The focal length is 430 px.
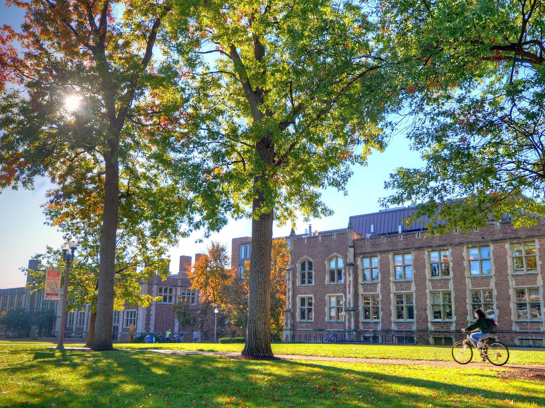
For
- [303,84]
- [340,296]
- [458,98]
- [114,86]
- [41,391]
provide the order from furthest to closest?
[340,296]
[114,86]
[303,84]
[458,98]
[41,391]

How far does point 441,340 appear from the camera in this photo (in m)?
28.9

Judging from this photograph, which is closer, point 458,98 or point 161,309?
point 458,98

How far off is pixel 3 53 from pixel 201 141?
614 cm

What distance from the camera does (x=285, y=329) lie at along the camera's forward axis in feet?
122

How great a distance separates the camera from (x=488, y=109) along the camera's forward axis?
9929 millimetres

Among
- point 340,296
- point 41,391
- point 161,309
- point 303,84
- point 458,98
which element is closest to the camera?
point 41,391

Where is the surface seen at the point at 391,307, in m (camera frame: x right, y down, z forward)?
(9.00, 7.83, 31.56)

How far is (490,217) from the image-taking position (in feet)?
94.5

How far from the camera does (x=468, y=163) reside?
9.94 m

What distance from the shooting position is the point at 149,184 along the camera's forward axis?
19.0m

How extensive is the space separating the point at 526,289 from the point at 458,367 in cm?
1802

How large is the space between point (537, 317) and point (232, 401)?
25.6 m

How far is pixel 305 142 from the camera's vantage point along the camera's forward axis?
46.8ft

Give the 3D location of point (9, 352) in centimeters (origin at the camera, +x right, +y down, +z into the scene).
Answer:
(-901, 513, 1579)

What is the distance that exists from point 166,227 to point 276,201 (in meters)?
4.62

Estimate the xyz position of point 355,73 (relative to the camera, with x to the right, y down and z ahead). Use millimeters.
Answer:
(2383, -3745, 12073)

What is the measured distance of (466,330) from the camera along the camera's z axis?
12081 mm

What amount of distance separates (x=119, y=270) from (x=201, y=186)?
36.8ft

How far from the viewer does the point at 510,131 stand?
10247 mm

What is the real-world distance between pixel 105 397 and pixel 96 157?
45.7ft

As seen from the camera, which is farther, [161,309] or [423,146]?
[161,309]

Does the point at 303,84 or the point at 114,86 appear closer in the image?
the point at 303,84
